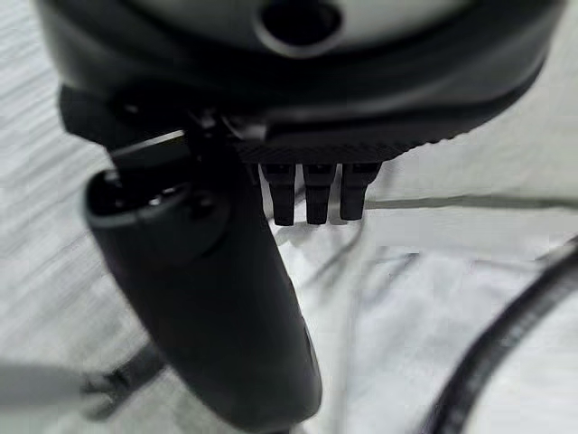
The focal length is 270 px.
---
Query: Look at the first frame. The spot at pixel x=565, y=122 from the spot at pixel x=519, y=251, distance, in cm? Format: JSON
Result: {"result_cm": 6.7}
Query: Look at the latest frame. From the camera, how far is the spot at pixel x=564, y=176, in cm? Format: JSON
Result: {"result_cm": 13.5}
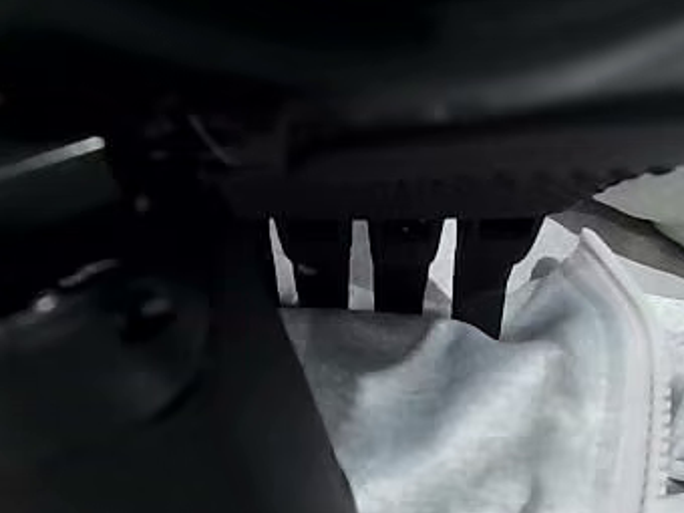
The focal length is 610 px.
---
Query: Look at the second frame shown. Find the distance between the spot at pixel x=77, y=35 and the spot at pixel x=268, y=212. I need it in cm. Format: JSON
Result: {"result_cm": 2.5}
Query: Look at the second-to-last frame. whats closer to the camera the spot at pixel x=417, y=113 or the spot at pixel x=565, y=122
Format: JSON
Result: {"result": "spot at pixel x=417, y=113"}
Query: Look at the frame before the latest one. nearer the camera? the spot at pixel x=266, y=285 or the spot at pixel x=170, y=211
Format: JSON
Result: {"result": "spot at pixel x=170, y=211"}
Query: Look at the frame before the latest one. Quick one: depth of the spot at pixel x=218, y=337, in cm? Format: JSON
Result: {"result_cm": 8.3}
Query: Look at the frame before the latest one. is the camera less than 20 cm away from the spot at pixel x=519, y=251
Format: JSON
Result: {"result": true}
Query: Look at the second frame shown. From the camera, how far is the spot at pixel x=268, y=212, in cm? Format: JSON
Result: {"result_cm": 7.0}
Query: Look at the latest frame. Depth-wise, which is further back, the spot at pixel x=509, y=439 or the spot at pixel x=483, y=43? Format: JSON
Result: {"result": "spot at pixel x=509, y=439"}
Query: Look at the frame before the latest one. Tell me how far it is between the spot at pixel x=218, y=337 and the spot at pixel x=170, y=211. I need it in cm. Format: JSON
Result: {"result_cm": 5.1}
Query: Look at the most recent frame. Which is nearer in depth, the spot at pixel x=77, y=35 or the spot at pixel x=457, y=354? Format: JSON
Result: {"result": "spot at pixel x=77, y=35"}
